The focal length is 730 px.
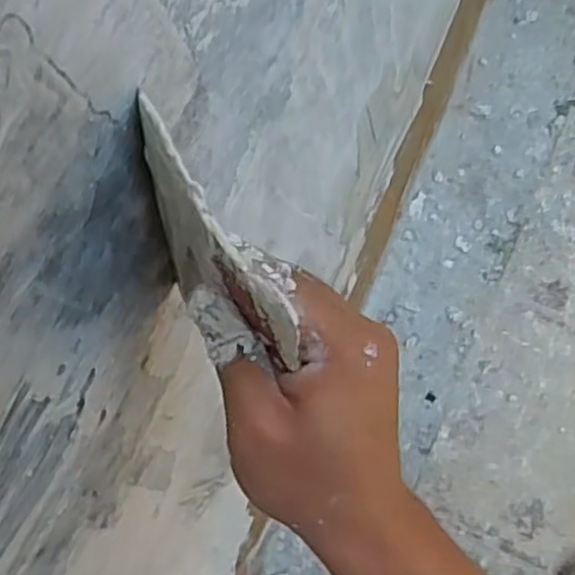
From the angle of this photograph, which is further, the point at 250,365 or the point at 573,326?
the point at 573,326

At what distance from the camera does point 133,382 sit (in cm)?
36.5

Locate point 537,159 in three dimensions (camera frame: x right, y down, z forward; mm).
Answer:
(329, -169, 940)

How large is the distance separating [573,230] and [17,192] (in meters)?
0.830

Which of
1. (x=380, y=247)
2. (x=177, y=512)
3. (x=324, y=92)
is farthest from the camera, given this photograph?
(x=380, y=247)

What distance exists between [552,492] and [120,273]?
2.472 ft

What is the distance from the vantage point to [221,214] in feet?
1.260

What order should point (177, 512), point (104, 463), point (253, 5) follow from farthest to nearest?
point (177, 512) → point (104, 463) → point (253, 5)

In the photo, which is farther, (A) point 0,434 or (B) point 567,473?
(B) point 567,473

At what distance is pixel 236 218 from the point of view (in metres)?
0.408

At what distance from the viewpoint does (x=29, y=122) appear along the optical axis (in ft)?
0.715

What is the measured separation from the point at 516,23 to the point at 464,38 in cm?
12.8

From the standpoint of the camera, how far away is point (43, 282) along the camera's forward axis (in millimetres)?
257

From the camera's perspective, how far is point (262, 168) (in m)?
0.418

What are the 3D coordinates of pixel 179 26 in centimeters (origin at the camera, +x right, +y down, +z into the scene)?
(-4.0, -9.7, 27.3)

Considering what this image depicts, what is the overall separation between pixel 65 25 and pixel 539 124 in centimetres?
84.4

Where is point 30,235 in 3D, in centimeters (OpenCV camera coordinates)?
(-8.3, -1.7, 24.0)

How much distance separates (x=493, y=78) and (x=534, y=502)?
0.551m

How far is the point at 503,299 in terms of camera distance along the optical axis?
0.925 metres

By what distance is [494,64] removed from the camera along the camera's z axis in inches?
37.78

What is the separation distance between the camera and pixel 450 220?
947 millimetres

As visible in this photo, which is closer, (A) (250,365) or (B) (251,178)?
(A) (250,365)

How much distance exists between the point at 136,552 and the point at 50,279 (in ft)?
0.916
